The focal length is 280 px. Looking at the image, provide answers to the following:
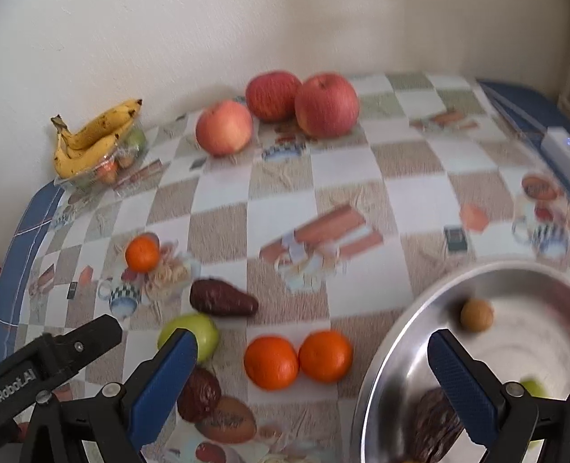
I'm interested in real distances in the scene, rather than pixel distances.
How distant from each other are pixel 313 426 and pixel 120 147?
17.14 inches

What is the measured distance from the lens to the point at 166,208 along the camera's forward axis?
0.30m

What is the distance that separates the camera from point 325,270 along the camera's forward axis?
219 mm

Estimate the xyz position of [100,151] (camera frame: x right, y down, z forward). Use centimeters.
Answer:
(-29.1, -13.0, 35.0)

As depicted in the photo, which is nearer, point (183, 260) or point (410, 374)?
point (410, 374)

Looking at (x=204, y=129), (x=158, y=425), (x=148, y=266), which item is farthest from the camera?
(x=204, y=129)

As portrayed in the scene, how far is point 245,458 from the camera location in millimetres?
148

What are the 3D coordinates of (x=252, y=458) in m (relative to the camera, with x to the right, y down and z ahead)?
(-0.028, 0.162, 0.148)

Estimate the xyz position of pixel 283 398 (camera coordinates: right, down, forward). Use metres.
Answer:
(-0.003, 0.119, 0.172)

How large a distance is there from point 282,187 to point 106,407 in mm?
244

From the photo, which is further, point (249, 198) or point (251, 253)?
point (249, 198)

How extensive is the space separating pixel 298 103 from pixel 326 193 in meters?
0.12

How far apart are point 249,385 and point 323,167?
0.708ft

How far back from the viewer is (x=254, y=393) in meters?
0.18

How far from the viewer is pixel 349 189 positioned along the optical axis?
252mm

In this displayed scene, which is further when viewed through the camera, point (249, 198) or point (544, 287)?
point (249, 198)

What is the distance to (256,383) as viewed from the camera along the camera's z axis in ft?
0.53

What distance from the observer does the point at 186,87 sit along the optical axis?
0.41m

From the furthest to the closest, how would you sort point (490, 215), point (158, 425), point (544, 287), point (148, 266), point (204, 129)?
point (204, 129)
point (148, 266)
point (490, 215)
point (544, 287)
point (158, 425)

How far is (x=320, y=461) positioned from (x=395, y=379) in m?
0.08

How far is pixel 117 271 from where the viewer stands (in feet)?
0.91

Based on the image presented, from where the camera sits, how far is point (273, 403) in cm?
17.1

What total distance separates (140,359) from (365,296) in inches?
8.30
